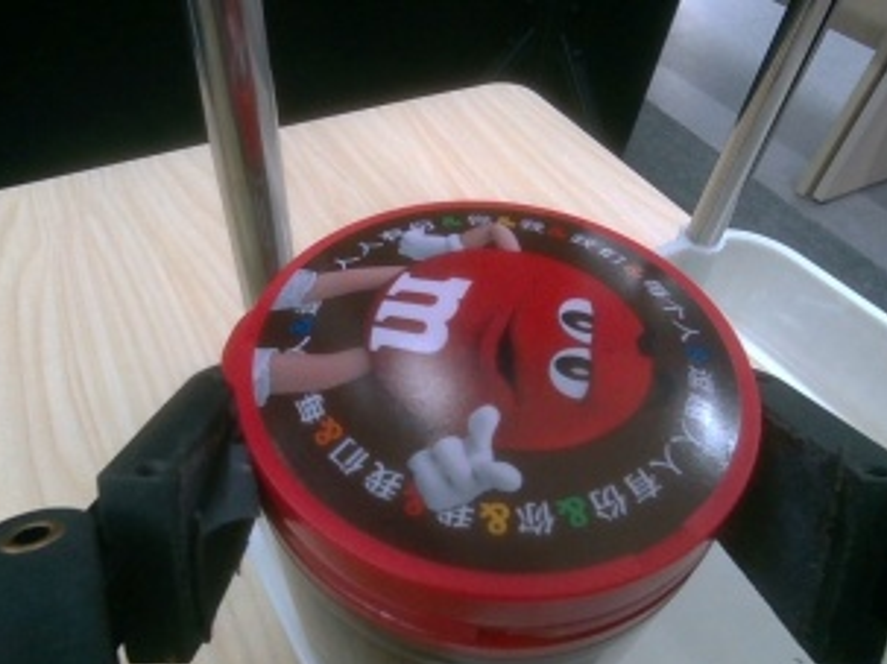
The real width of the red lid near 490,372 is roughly 6.3 cm.
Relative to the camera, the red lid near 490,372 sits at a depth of 8.0 cm.
